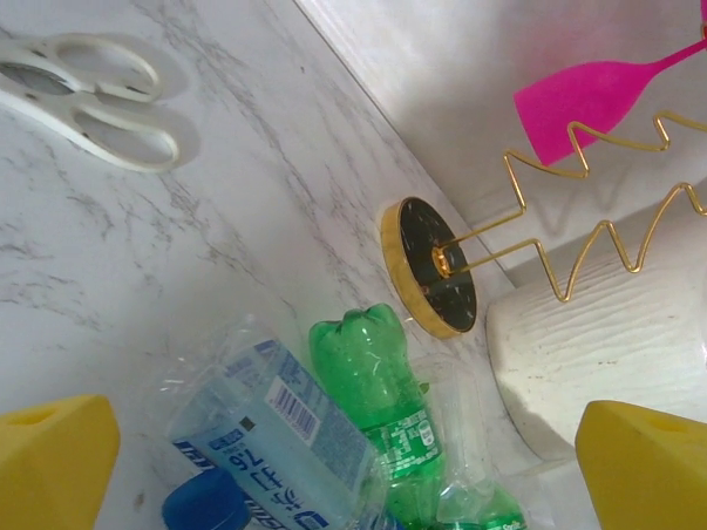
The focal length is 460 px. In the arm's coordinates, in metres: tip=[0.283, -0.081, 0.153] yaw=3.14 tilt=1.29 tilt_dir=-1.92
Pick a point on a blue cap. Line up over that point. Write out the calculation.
Blue cap: at (204, 515)
Where the gripper would land: (56, 494)
Gap right in the image ≈ 0.043 m
Gap up in the image ≈ -0.004 m
Image right, in the arm's axes = (cos(yaw), sin(yaw)) = (cos(3.14), sin(3.14)) = (-1.000, 0.002)
Image up, in the arm's axes = (-sin(yaw), cos(yaw)) = (-0.002, -1.000)
Move = gap right × image right + gap up × image up = 0.043 × (-1.000, 0.002) + (-0.004) × (-0.002, -1.000) = (-0.043, 0.004) m
Goal = tip + move = (0.283, -0.081) + (-0.043, 0.004) = (0.240, -0.077) m
Length of the move = √((-0.043)² + 0.004²) = 0.043 m
Already lined up (within 0.02 m)? 0.043 ≥ 0.02, so no
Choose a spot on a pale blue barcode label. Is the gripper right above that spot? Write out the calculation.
Pale blue barcode label: at (287, 405)
Where the gripper would land: (56, 494)
Gap right in the image ≈ 0.061 m
Gap up in the image ≈ 0.040 m
Image right, in the arm's axes = (cos(yaw), sin(yaw)) = (cos(3.14), sin(3.14)) = (-1.000, 0.002)
Image up, in the arm's axes = (-sin(yaw), cos(yaw)) = (-0.002, -1.000)
Move = gap right × image right + gap up × image up = 0.061 × (-1.000, 0.002) + 0.040 × (-0.002, -1.000) = (-0.061, -0.040) m
Goal = tip + move = (0.283, -0.081) + (-0.061, -0.040) = (0.222, -0.121) m
Length of the move = √((-0.061)² + (-0.040)²) = 0.073 m
Lined up (within 0.02 m)? 0.073 ≥ 0.02, so no
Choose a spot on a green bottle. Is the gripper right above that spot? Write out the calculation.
Green bottle: at (362, 368)
Where the gripper would land: (56, 494)
Gap right in the image ≈ 0.130 m
Gap up in the image ≈ 0.084 m
Image right, in the arm's axes = (cos(yaw), sin(yaw)) = (cos(3.14), sin(3.14)) = (-1.000, 0.002)
Image up, in the arm's axes = (-sin(yaw), cos(yaw)) = (-0.002, -1.000)
Move = gap right × image right + gap up × image up = 0.130 × (-1.000, 0.002) + 0.084 × (-0.002, -1.000) = (-0.130, -0.084) m
Goal = tip + move = (0.283, -0.081) + (-0.130, -0.084) = (0.153, -0.165) m
Length of the move = √((-0.130)² + (-0.084)²) = 0.155 m
Lined up (within 0.02 m)? 0.155 ≥ 0.02, so no
